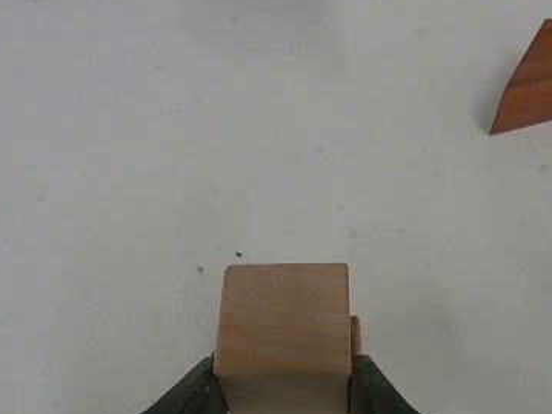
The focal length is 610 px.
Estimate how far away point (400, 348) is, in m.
0.226
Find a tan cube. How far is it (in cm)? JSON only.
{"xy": [283, 322], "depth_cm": 13.4}
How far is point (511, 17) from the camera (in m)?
0.284
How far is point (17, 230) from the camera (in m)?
0.258
